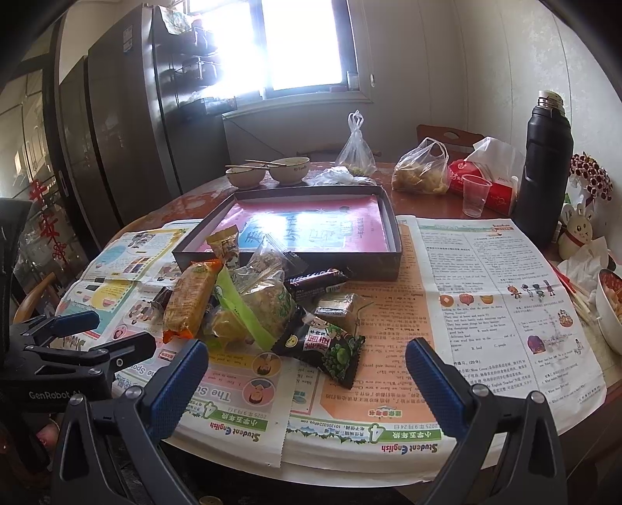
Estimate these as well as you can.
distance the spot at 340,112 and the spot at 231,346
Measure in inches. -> 55.5
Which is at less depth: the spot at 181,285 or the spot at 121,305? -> spot at 181,285
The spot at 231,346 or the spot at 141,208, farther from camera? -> spot at 141,208
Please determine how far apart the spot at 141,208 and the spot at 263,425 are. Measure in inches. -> 48.1
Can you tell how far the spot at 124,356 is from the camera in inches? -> 4.2
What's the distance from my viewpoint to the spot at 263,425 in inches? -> 6.0
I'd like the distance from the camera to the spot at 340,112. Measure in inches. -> 45.9
